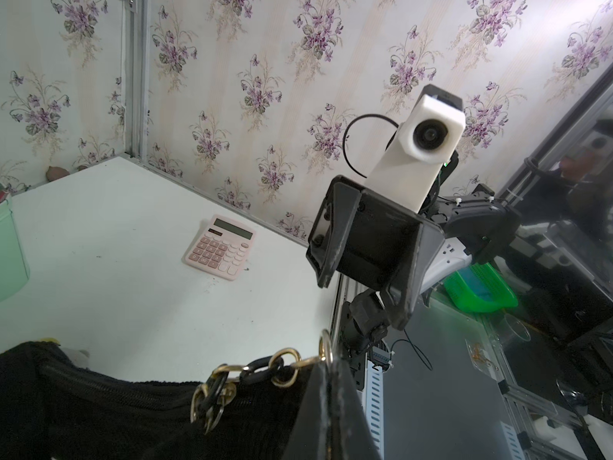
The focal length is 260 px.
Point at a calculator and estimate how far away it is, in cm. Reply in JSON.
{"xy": [219, 251], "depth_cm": 61.0}
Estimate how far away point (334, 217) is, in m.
0.178
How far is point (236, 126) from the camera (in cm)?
74.1
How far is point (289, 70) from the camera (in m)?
0.658
